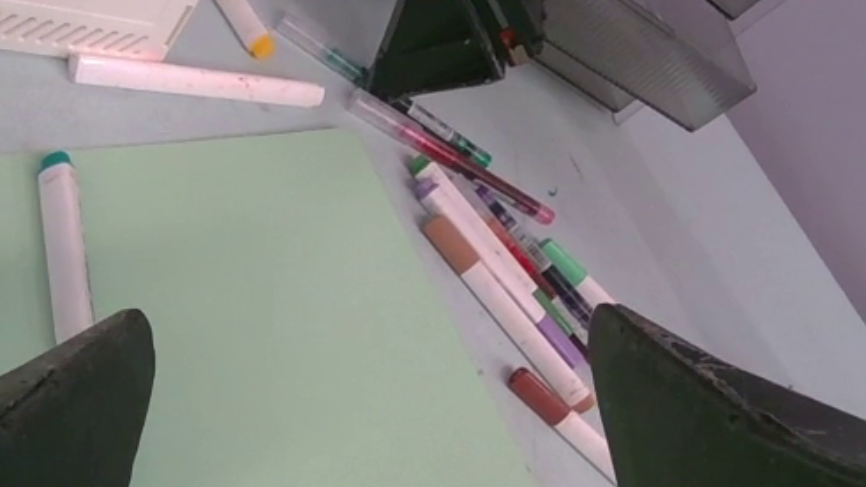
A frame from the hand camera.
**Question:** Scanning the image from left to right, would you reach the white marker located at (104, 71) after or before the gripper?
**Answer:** Before.

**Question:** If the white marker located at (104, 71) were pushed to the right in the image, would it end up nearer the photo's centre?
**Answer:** Yes.

